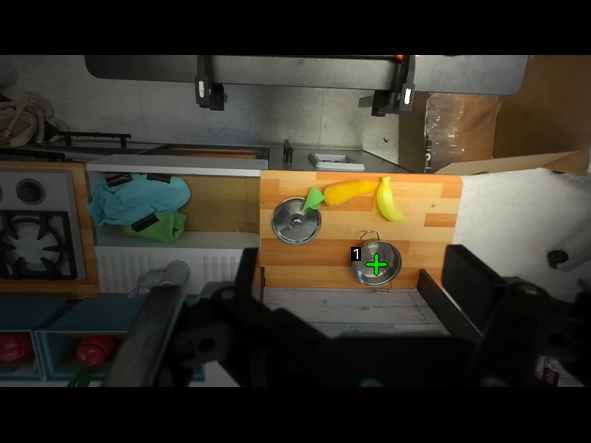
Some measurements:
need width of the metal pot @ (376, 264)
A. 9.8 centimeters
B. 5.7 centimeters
A
